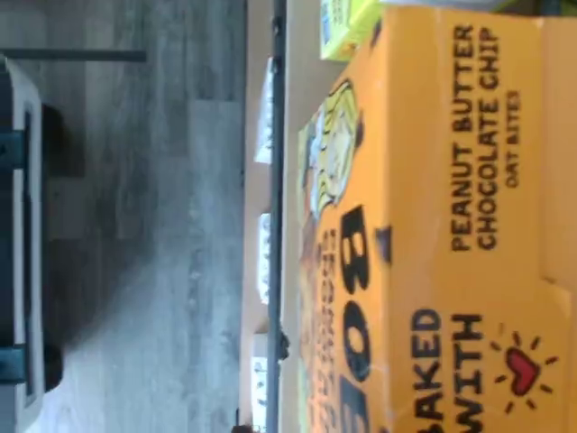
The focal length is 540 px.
Q1. What is the direct line distance between pixel (168, 155) and pixel (28, 70)? I need it in centimetres.
A1. 27.3

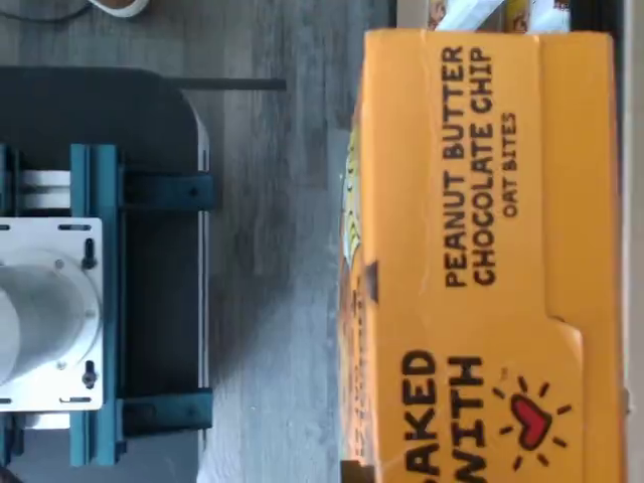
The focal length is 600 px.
Q2. What is the direct line distance between pixel (89, 60) and pixel (268, 74)? I need it in centimetres.
A2. 29.3

